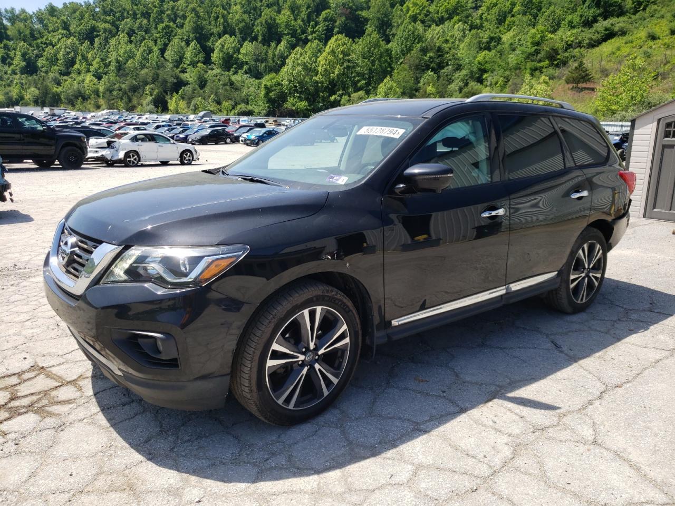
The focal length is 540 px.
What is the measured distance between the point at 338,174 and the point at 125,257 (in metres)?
1.35

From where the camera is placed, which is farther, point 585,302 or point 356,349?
point 585,302

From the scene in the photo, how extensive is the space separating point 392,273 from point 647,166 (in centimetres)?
804

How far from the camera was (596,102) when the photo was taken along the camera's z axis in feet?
176

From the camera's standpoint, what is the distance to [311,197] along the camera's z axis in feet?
9.60

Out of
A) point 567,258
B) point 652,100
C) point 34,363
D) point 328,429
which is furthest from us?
point 652,100

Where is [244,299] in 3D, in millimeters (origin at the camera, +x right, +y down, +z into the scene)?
(-434, 219, 2525)

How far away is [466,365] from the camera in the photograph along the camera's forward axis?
3715 millimetres

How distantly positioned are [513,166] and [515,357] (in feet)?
4.45

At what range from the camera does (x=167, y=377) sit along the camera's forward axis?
2.48 metres

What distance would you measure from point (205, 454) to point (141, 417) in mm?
551

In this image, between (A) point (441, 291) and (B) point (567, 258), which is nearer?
(A) point (441, 291)

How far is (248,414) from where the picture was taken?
10.2 ft

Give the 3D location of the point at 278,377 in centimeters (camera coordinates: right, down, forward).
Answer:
(-31, 66, 285)

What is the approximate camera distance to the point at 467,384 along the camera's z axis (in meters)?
3.44

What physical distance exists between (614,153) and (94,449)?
15.2ft

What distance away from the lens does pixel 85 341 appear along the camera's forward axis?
9.03 ft

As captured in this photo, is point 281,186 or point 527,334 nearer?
point 281,186

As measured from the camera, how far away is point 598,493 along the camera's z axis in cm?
243

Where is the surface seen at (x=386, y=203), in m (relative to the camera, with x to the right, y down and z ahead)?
(0.28, -0.28, 3.07)

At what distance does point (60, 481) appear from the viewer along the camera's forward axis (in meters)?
2.49

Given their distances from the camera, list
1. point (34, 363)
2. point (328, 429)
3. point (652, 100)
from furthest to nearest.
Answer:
point (652, 100)
point (34, 363)
point (328, 429)

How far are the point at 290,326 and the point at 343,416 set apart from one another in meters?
0.67
